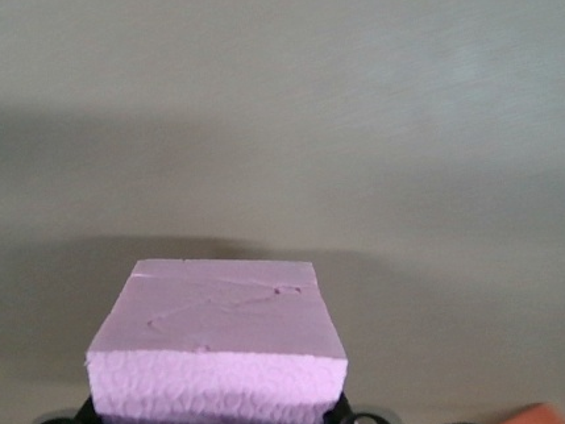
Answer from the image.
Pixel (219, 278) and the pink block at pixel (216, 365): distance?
roughly 4.7 centimetres
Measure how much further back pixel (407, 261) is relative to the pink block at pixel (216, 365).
roughly 11.9 centimetres
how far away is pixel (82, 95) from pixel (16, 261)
roughly 7.8 centimetres
